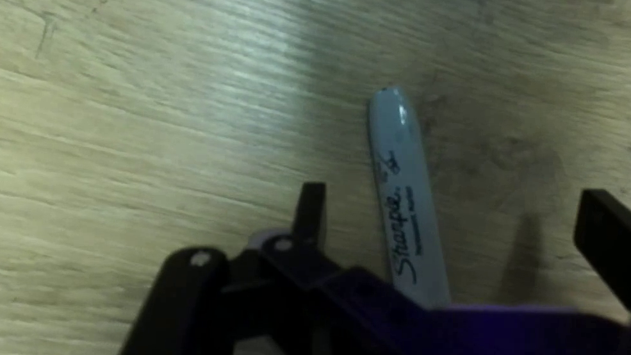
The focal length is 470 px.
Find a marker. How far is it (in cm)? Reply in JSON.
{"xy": [405, 197], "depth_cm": 17.9}
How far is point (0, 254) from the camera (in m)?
0.172
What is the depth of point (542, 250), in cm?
19.9
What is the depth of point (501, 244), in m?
0.197
